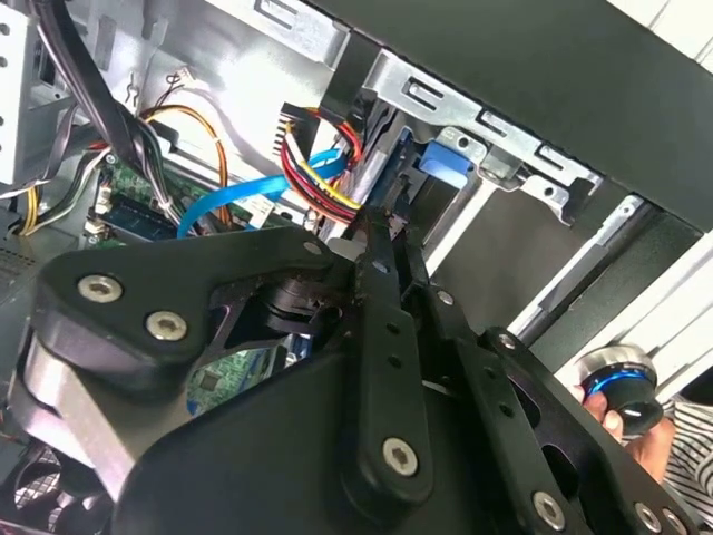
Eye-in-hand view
- Which one's nearer, the blue-black knob @ (618,385) or the blue carrier @ (448,164)?
- the blue carrier
- Depth to the surface at (199,115), please. Give it in cm.
- approximately 28.4 centimetres
- Would you say the surface at (35,190) lies more than 20 centimetres from where the camera is? Answer yes or no.
- yes
- What depth would a depth sensor at the camera report for the surface at (265,73) in cm?
- approximately 28.6 centimetres
